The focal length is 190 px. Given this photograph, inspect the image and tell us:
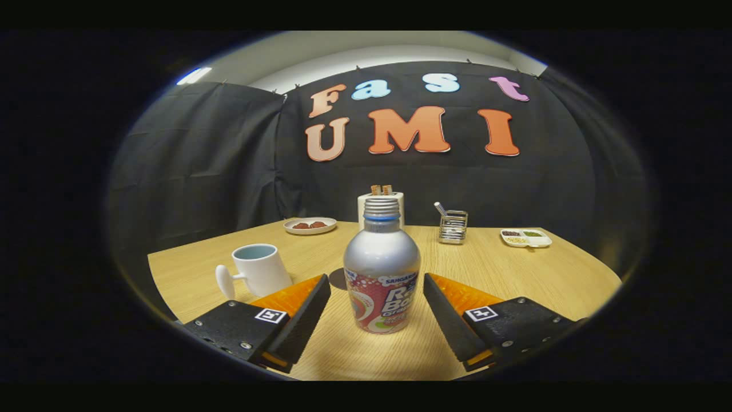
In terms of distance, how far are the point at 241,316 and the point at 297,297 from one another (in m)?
0.047

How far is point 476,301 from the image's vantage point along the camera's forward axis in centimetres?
9.3

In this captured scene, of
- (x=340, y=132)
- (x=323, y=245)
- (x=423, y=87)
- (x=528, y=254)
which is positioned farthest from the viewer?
(x=340, y=132)

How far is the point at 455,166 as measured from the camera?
0.713 m

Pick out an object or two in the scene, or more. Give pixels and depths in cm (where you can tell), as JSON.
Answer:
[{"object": "wooden table", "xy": [514, 274], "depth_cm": 27.7}, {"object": "dark round coaster", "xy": [338, 279], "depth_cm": 32.8}, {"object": "white cup", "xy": [260, 269], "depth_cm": 21.5}, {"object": "small divided dish", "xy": [526, 237], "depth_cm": 43.9}, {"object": "silver bottle", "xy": [382, 269], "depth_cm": 13.9}, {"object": "wire holder", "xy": [452, 226]}]

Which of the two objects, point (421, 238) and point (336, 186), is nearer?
point (421, 238)

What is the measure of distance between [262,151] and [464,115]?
1078mm

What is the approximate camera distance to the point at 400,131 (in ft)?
2.495

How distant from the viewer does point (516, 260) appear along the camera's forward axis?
33.0cm

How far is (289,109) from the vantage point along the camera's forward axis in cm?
89.7

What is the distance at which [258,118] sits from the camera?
83.1 centimetres

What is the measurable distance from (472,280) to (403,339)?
19.8 centimetres

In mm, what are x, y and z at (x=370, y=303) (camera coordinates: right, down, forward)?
(-1, 95, 154)

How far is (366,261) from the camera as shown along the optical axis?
14.2 cm

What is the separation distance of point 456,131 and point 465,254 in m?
0.592

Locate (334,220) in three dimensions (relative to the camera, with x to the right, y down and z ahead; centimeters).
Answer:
(-15.2, 3.3, 75.7)

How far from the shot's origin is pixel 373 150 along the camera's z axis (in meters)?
0.824
